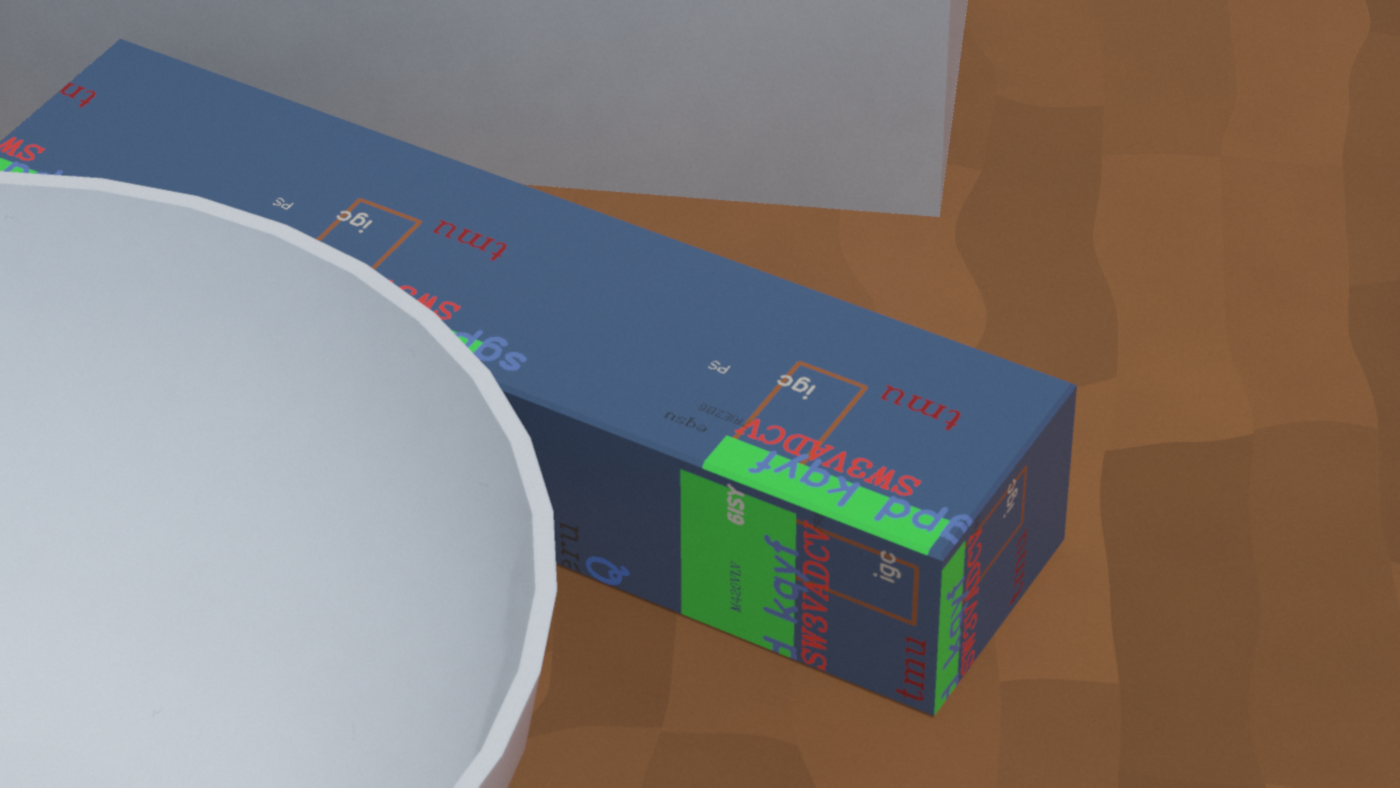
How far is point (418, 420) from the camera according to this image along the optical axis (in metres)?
0.60

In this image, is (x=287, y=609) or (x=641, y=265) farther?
(x=641, y=265)

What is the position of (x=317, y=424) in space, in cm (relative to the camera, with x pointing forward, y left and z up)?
(61.8, 6.1, -0.5)

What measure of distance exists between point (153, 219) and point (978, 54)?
0.711ft

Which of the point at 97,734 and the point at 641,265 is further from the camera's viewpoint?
the point at 641,265

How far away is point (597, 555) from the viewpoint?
656 mm

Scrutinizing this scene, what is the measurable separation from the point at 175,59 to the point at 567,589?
132 millimetres

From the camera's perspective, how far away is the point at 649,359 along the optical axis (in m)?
0.65

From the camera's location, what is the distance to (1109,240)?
73.1 cm

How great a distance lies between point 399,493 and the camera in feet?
1.99

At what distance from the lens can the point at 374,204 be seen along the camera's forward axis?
680 millimetres

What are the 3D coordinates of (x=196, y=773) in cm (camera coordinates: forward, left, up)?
(61.9, 8.1, -6.1)

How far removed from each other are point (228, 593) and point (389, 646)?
0.119 feet

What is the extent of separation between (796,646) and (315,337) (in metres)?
0.10

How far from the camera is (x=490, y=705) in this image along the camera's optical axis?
0.57 meters

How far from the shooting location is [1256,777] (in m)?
0.63

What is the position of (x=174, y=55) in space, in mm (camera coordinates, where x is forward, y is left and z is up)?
(734, 100, 64)

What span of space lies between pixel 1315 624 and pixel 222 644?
18.3 centimetres

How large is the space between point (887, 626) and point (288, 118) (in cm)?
15.4

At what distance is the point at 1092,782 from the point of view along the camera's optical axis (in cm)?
62.6
